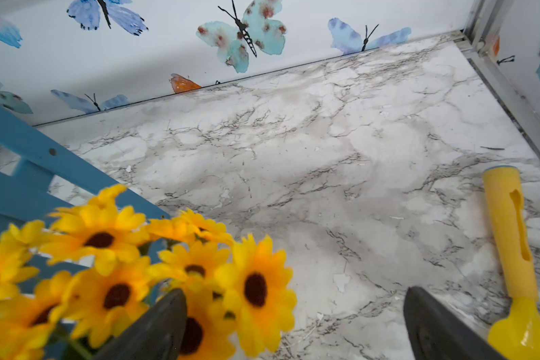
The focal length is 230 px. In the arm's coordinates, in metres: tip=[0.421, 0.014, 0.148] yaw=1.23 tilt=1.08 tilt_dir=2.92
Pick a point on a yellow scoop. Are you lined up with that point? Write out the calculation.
Yellow scoop: pixel (512, 252)
Going straight down, the gripper lands at: (320, 324)
Offset right in the picture: about 0.156 m
Offset up in the picture: about 0.044 m
Picture right, in the arm's axes = (cos(yaw), sin(yaw)) = (cos(1.23), sin(1.23)) = (0.334, 0.942)
Picture up, in the arm's axes = (-sin(yaw), cos(yaw)) = (-0.942, 0.334)
Move = offset right * picture right + offset up * picture up = 0.156 * (0.334, 0.942) + 0.044 * (-0.942, 0.334) = (0.011, 0.162) m
Goal = tip + move = (0.421, 0.014) + (0.011, 0.162) = (0.432, 0.176) m
Length of the move = sqrt(0.011^2 + 0.162^2) = 0.162 m
Lined up (within 0.02 m)? 0.162 >= 0.02, so no
